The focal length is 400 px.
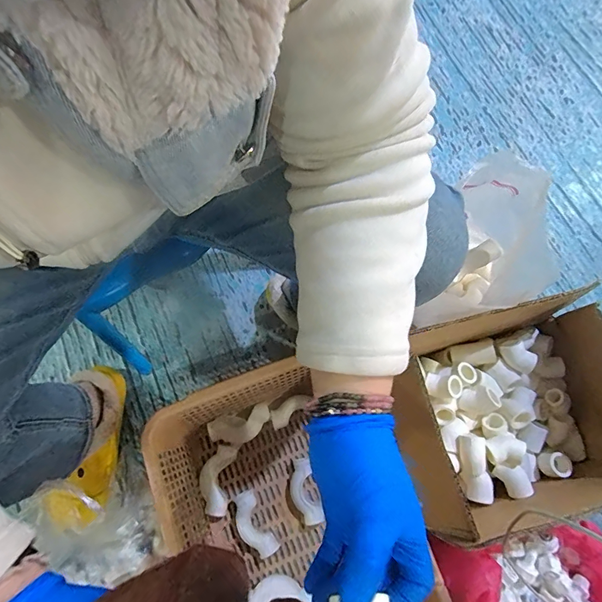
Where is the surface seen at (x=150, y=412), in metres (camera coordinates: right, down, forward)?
(-0.269, 0.199, 0.716)

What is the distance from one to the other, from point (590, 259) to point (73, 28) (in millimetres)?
990

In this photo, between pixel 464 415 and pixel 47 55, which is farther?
pixel 464 415

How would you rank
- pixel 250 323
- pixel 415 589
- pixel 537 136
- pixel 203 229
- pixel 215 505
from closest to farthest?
pixel 415 589 < pixel 203 229 < pixel 215 505 < pixel 250 323 < pixel 537 136

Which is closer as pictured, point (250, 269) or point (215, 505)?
point (215, 505)

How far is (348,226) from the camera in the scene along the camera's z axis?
273mm

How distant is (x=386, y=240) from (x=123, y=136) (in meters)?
0.170

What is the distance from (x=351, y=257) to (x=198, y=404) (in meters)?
0.434

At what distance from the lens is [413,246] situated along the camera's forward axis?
0.280m

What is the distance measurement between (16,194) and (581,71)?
1272 millimetres

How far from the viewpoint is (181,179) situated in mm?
210

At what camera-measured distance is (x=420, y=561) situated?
0.246 metres

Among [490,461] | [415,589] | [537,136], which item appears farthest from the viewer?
[537,136]

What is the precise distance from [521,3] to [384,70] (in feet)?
3.936

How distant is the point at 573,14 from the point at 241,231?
1.195 metres

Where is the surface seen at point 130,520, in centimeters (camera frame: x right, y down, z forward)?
(-23.5, 30.3, 55.3)

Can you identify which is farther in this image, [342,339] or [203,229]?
[203,229]

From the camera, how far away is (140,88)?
0.161m

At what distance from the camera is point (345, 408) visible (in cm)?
25.7

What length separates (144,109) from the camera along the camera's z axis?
172 mm

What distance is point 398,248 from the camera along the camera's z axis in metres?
0.274

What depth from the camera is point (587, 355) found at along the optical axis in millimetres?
582

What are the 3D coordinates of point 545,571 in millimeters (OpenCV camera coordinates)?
(349, 387, 573)
